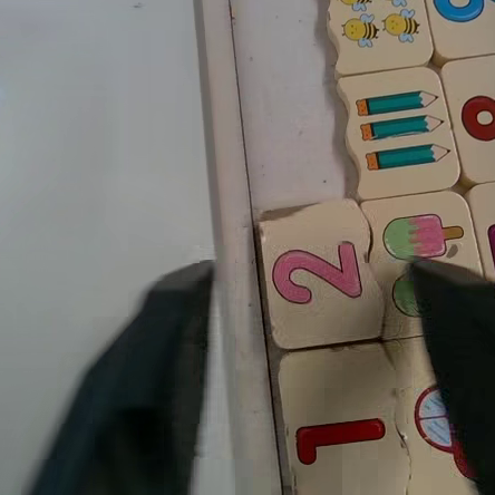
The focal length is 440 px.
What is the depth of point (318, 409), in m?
0.104
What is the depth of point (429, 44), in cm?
12.1
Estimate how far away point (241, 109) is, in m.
0.126
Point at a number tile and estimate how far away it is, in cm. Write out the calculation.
Pixel: (323, 297)
Opposite edges: (311, 205), (330, 344)
Size in pixels = sqrt((330 - 311)^2 + (344 - 205)^2) = 140 px
True size: about 3.6 cm
Depth = focal length * true size / size in pixels = 440 * 3.6 / 140 = 11.3 cm
